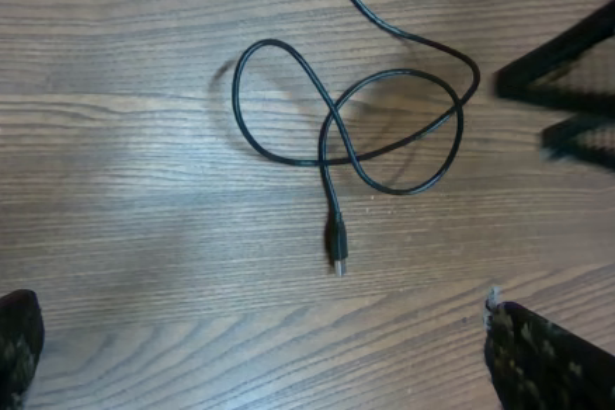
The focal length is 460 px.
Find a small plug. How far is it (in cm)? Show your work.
Pixel: (336, 233)
Edges: (334, 212), (339, 275)
Apparent size = √((339 − 334)² + (275 − 212)²) = 63 px
Real size ≈ 5.0 cm
Distance from the camera = focal length × real size / apparent size = 460 × 5.0 / 63 = 36.5 cm
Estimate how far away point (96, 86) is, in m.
0.31
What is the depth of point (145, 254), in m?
0.32
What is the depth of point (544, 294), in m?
0.42
